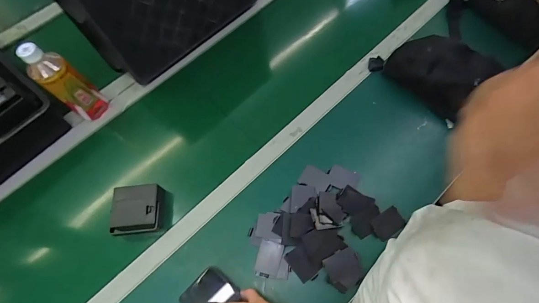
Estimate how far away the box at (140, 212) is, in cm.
58.5
